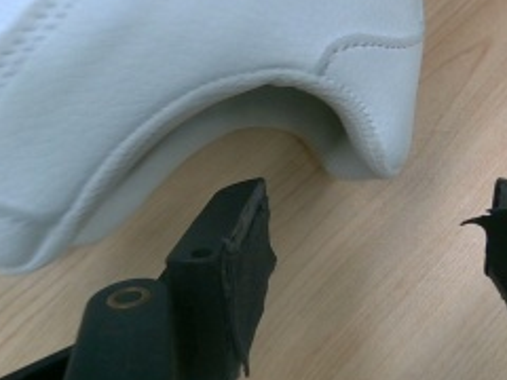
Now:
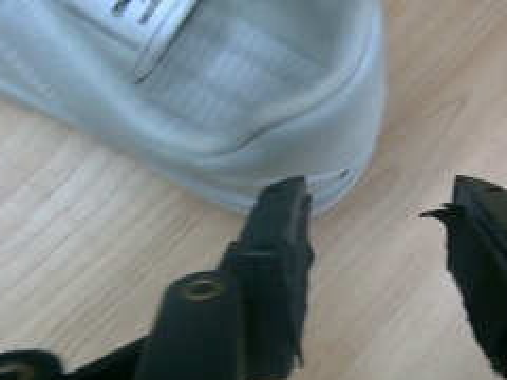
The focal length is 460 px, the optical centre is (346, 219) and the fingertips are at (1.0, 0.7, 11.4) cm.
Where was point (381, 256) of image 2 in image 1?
[380, 237]
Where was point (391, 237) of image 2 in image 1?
[393, 214]
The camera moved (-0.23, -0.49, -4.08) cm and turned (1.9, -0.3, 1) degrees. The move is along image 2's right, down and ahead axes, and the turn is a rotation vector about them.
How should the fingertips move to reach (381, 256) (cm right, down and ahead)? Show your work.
Match in image 1: (380, 237)
Lens distortion: small
Corrected for the turn = (380, 237) rotated by (-1.9, 0.3, -1) degrees = (383, 252)
Disparity in y = 252 − 256 = -4 px, too small to triangulate
Depth ≈ 20.9 cm
Right of the camera = (x − centre x) × depth / focal length = (381 − 346) × 20.9 / 460 = 1.6 cm
Down from the camera = (y − centre y) × depth / focal length = (256 − 219) × 20.9 / 460 = 1.7 cm
Offset = (right, down, depth) − fingertips = (1.6, 1.7, 20.9) − (1.0, 0.7, 11.4) = (0.6, 1.0, 9.5) cm
Between the fingers? no
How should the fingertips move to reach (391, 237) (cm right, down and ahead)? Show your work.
Match in image 1: (393, 214)
Lens distortion: small, but the shift is too small to rely on once the turn is undone
Depth ≈ 21.0 cm
Right of the camera = (x − centre x) × depth / focal length = (391 − 346) × 21.0 / 460 = 2.1 cm
Down from the camera = (y − centre y) × depth / focal length = (237 − 219) × 21.0 / 460 = 0.8 cm
Offset = (right, down, depth) − fingertips = (2.1, 0.8, 21.0) − (1.0, 0.7, 11.4) = (1.1, 0.1, 9.6) cm
Between the fingers? no
